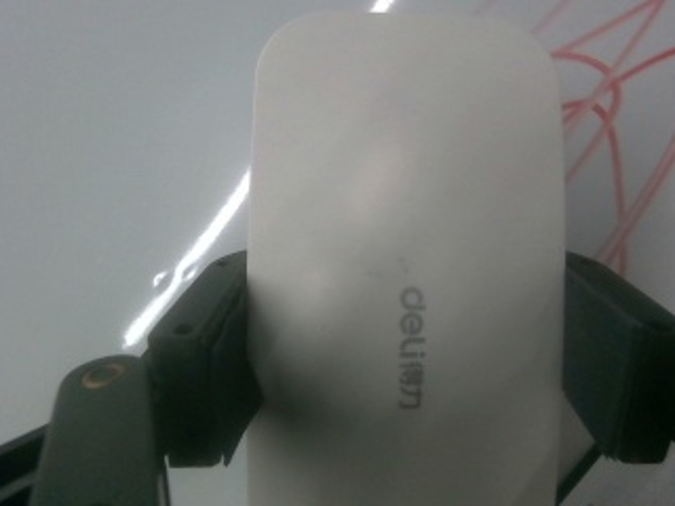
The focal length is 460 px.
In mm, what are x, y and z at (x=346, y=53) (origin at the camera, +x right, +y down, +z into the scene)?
(2, -35, 80)

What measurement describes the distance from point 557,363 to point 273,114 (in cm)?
6.6

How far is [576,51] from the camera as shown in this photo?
113 millimetres

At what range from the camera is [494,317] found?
0.251 feet

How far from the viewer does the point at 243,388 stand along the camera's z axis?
77 mm

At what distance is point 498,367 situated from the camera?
77 millimetres

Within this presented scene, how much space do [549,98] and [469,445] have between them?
0.206ft

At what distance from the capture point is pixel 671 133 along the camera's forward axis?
11.3 centimetres

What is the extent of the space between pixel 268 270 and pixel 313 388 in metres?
0.02

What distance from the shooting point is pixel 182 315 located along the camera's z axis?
70 millimetres

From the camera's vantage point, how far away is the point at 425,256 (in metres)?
0.08

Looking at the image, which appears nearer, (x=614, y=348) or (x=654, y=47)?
(x=614, y=348)

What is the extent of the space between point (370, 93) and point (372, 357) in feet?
0.15

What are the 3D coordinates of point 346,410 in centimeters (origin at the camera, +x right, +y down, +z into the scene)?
(0.2, 2.7, 7.7)

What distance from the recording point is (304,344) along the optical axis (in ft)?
0.26

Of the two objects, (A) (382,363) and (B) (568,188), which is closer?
(A) (382,363)

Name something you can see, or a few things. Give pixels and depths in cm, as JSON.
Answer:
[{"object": "white eraser", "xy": [406, 262], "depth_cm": 7.7}]

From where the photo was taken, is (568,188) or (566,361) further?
(568,188)
